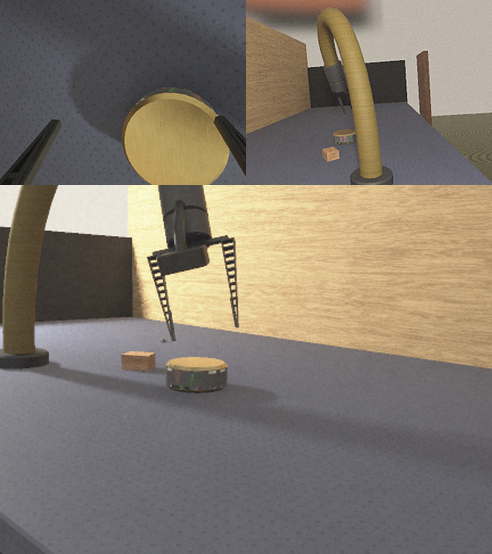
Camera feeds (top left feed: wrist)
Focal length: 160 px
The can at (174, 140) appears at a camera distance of 12.6 centimeters.
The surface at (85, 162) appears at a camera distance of 20.3 centimeters.
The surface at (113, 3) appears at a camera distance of 15.4 centimeters.
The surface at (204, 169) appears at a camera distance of 12.3 centimeters.
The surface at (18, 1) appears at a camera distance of 18.9 centimeters.
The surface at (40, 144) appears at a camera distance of 7.4 centimeters.
